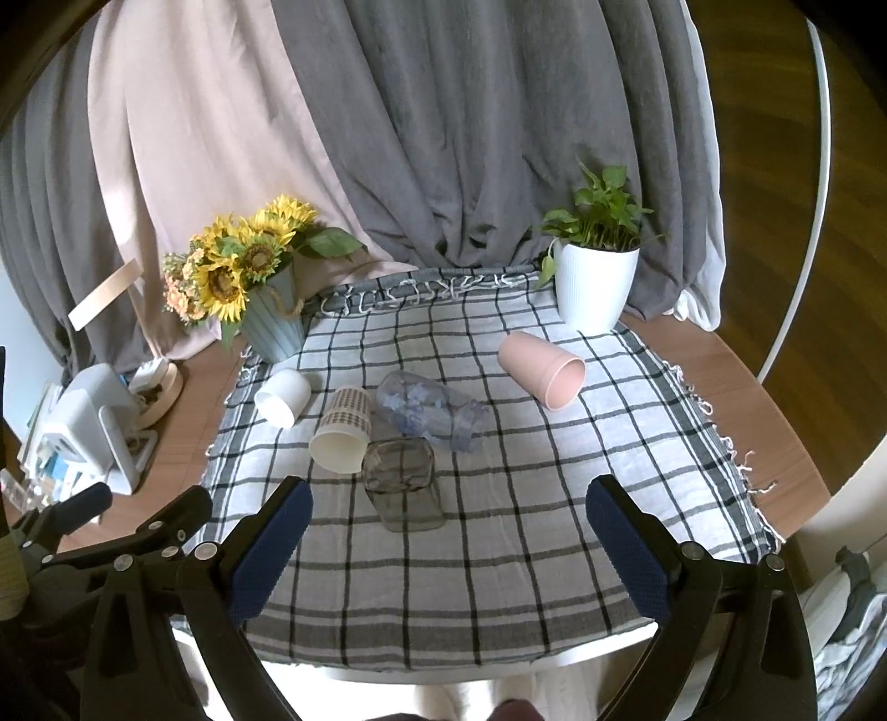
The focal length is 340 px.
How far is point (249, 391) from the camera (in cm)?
52.3
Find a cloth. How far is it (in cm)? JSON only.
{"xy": [515, 579], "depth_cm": 28.0}
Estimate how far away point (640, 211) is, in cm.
43.1
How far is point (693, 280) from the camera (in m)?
0.526
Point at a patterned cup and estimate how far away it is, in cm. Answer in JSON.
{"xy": [340, 441], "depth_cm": 36.0}
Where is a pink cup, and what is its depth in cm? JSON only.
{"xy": [543, 369], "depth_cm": 39.9}
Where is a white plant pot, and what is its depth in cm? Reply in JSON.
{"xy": [592, 281], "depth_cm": 46.9}
